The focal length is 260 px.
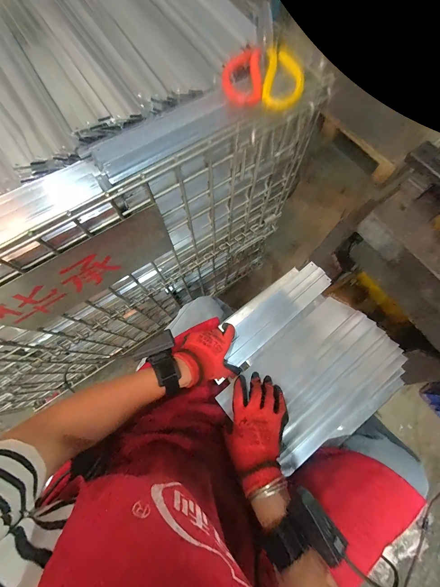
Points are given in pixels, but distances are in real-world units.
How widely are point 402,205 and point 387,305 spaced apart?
64.0 cm

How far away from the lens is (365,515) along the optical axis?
38.0cm

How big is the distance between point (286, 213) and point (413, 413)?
3.239 feet

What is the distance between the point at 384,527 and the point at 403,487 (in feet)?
0.209

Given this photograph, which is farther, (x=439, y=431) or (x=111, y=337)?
(x=439, y=431)

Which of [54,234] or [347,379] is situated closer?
[54,234]

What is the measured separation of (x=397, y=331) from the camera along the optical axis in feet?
3.186

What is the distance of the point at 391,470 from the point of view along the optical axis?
0.400 meters

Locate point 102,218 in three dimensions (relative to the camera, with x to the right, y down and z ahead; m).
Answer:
(-0.164, -0.105, 0.356)

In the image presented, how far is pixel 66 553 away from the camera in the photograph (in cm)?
16.2

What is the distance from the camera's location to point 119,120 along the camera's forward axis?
36.4 cm

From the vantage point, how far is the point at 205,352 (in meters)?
0.445

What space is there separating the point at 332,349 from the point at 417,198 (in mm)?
311

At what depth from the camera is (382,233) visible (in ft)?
1.514

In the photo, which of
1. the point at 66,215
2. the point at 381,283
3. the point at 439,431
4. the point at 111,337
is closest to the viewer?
the point at 66,215

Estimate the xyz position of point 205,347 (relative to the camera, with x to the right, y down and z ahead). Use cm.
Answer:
(-2.5, 9.4, 44.7)

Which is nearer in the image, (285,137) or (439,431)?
(285,137)

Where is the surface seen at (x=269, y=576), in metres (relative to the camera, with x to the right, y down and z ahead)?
(0.066, 0.377, 0.340)

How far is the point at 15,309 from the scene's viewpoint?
392mm

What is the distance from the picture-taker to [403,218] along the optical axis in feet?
1.483

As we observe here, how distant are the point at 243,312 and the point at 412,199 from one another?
0.375 m

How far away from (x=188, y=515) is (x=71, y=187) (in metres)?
0.401

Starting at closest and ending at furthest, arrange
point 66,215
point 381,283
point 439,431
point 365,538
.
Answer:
point 66,215 → point 365,538 → point 381,283 → point 439,431
